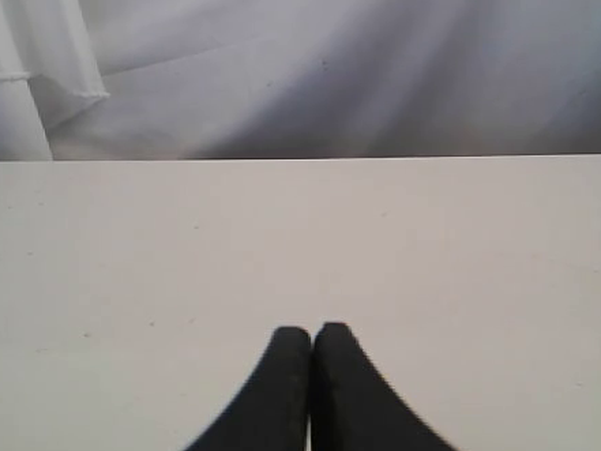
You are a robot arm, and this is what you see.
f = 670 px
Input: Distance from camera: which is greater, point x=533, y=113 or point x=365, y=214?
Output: point x=533, y=113
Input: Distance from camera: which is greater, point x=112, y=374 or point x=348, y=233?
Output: point x=348, y=233
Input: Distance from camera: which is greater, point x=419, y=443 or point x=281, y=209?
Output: point x=281, y=209
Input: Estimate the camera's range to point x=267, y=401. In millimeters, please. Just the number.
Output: 88
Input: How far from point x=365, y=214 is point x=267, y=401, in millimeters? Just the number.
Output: 492
